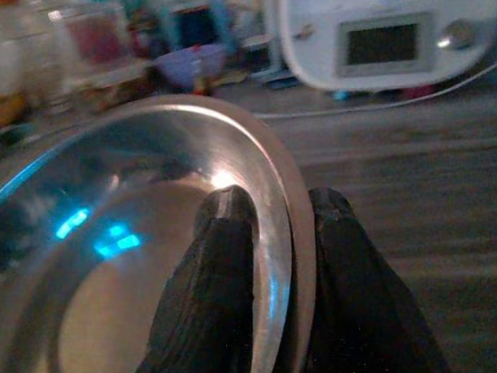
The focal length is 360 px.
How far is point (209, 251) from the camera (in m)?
0.069
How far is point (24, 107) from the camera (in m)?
0.657
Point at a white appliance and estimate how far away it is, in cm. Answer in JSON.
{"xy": [358, 31], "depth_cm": 43.4}
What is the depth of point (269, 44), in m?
0.606
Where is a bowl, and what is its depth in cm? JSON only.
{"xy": [177, 63], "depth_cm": 60.0}
